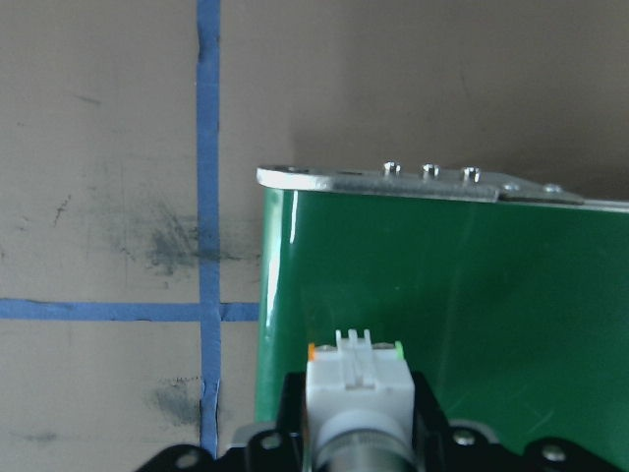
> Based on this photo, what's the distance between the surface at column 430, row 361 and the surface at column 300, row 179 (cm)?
8.3 cm
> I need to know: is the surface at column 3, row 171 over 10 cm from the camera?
yes
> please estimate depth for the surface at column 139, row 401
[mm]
245 mm
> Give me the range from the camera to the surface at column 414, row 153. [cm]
22.2 cm
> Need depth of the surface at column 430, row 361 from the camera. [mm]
168 mm
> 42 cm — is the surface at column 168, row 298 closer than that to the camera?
yes
